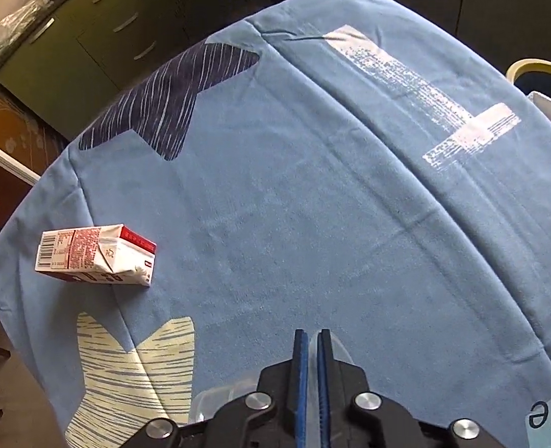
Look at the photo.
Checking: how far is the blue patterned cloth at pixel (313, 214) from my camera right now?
230 mm

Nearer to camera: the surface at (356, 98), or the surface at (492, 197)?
the surface at (492, 197)

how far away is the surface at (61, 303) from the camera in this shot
271 mm

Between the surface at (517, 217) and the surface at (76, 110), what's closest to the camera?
the surface at (517, 217)

